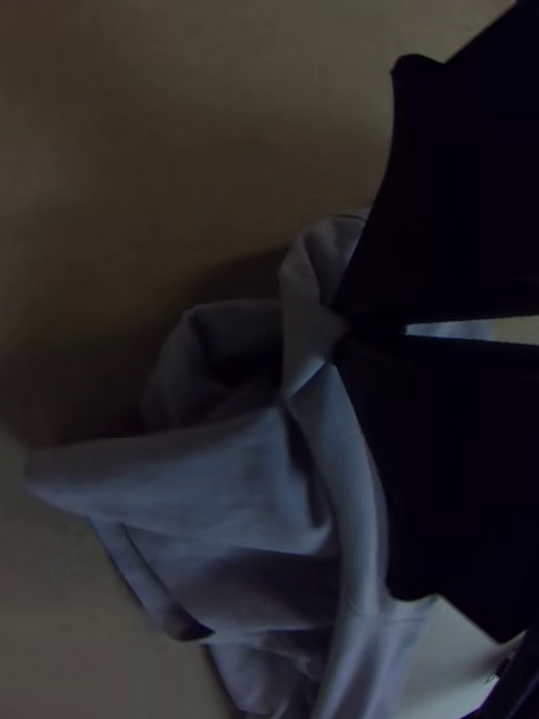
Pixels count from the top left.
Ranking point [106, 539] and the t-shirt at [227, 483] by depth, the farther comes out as point [106, 539].
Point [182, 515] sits 11 cm from the camera.
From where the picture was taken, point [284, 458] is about 12 cm away.
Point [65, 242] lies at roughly 12 cm from the camera.
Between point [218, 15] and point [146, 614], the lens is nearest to point [218, 15].
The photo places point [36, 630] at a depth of 14 cm.
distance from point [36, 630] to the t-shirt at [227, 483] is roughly 15 cm
